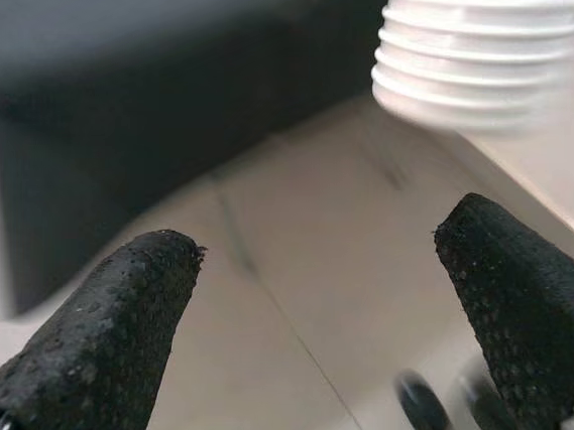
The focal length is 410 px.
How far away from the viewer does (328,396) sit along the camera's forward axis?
79.4 centimetres

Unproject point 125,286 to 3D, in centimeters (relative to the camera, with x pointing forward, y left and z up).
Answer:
(7.0, 2.7, -1.2)

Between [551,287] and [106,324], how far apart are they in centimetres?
6.9

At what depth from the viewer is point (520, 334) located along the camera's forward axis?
6.9cm

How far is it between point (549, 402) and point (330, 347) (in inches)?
31.39

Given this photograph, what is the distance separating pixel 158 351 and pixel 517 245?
0.069 metres

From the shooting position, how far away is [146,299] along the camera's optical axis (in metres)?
0.074

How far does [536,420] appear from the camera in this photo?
6.4 centimetres

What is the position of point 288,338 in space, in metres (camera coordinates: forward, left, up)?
(0.827, -0.003, -0.246)

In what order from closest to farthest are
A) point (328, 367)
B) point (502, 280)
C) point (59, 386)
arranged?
point (59, 386) → point (502, 280) → point (328, 367)

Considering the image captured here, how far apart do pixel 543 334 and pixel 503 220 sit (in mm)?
24

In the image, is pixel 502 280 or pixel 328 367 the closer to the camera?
pixel 502 280

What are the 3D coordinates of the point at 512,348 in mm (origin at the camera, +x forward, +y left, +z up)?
(70, -39, -23)

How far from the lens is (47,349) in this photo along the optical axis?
58 mm

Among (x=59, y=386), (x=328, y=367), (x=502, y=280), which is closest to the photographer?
(x=59, y=386)

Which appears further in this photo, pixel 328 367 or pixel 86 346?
pixel 328 367

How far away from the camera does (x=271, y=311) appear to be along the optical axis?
0.837 metres

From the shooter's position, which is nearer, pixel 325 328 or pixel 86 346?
pixel 86 346

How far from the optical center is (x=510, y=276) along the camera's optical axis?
0.240ft

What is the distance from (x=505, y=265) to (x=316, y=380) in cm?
79.2

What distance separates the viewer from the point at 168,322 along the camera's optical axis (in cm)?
8.5

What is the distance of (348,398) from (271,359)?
162 mm

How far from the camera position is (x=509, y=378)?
0.231ft
